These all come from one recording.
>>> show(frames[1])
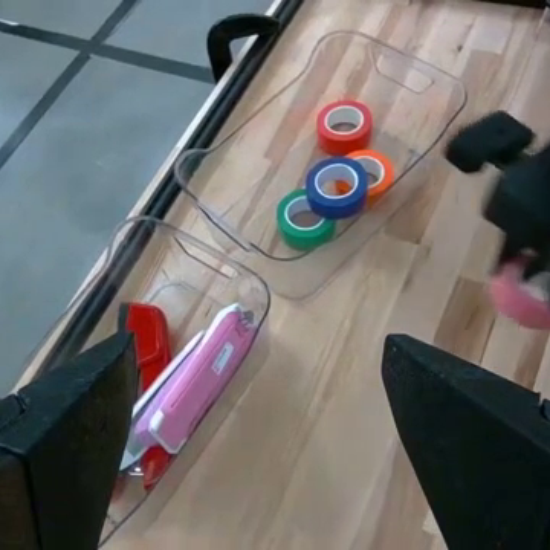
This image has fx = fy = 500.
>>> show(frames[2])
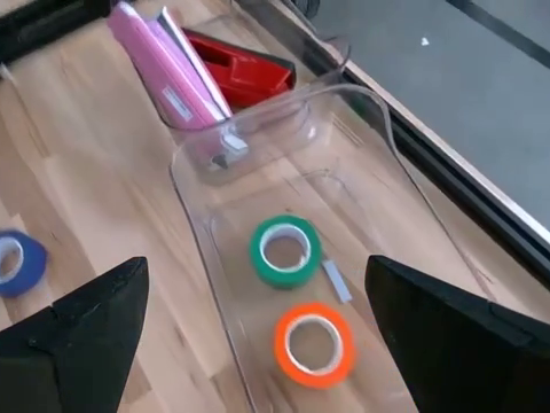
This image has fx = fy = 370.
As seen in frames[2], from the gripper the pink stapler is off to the left.
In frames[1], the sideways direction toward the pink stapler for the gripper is left.
